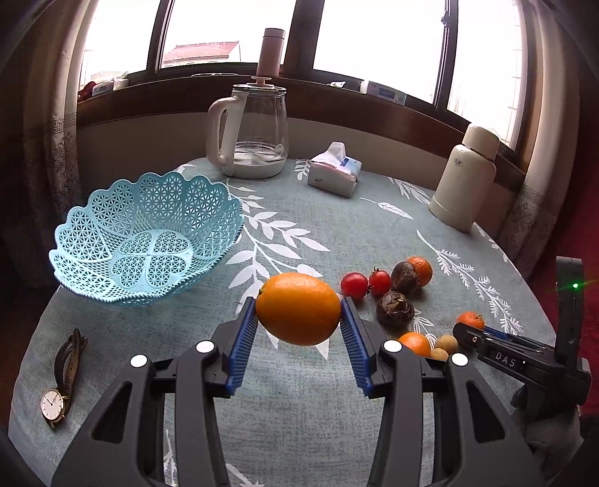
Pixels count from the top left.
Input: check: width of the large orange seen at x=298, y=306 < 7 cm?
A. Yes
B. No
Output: A. Yes
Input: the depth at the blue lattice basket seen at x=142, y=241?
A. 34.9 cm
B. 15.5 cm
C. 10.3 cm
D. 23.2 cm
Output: D. 23.2 cm
